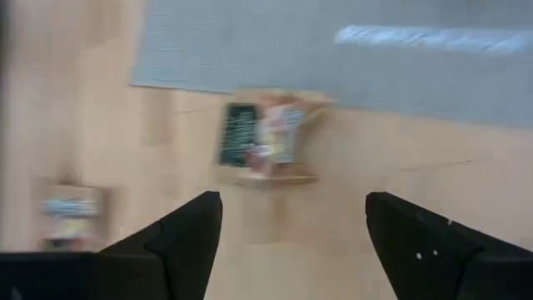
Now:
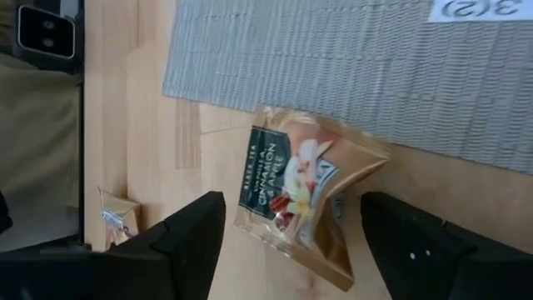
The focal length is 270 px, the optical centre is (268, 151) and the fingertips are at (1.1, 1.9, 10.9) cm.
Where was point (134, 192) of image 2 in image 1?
[87, 178]
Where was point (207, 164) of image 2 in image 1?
[183, 138]
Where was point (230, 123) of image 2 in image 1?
[206, 103]
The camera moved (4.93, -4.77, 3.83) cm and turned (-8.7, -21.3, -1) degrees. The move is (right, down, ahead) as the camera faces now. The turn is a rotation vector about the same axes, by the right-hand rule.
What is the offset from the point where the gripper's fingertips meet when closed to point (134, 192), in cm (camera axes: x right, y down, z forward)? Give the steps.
Same point in image 1: (87, 178)
Lens distortion: small
Corrected for the turn = (87, 178) rotated by (8.7, 21.3, 1) degrees = (208, 134)
Parallax in x = 208 − 134 = 74 px
Pixels from centre = 208 − 268 = -60 px
Depth = (focal length × move right − pixels from centre × move ahead) / parallax = (270 × 4.93 − (-60) × 3.83) / 74 = (1331.1 − (-229.8)) / 74 = 1560.9 / 74 = 21.1 cm
Right of the camera = (x − centre x) × depth / focal length = (134 − 268) × 21.1 / 270 = -10.5 cm
Down from the camera = (y − centre y) × depth / focal length = (192 − 151) × 21.1 / 270 = 3.2 cm
Offset = (right, down, depth) − fingertips = (-10.5, 3.2, 21.1) − (1.1, 1.9, 10.9) = (-11.6, 1.3, 10.2) cm
Would the fingertips close on that exact spot? no
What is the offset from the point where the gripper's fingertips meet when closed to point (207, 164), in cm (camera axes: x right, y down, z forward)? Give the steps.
Same point in image 1: (183, 138)
Lens distortion: small
Corrected for the turn = (183, 138) rotated by (8.7, 21.3, 1) degrees = (286, 97)
Parallax in x = 286 − 207 = 79 px
Pixels from centre = 286 − 268 = 18 px
Depth = (focal length × move right − pixels from centre × move ahead) / parallax = (270 × 4.93 − 18 × 3.83) / 79 = (1331.1 − 68.94) / 79 = 1262.16 / 79 = 16.0 cm
Right of the camera = (x − centre x) × depth / focal length = (207 − 268) × 16.0 / 270 = -3.6 cm
Down from the camera = (y − centre y) × depth / focal length = (164 − 151) × 16.0 / 270 = 0.8 cm
Offset = (right, down, depth) − fingertips = (-3.6, 0.8, 16.0) − (1.1, 1.9, 10.9) = (-4.7, -1.1, 5.1) cm
Would the fingertips close on that exact spot? no
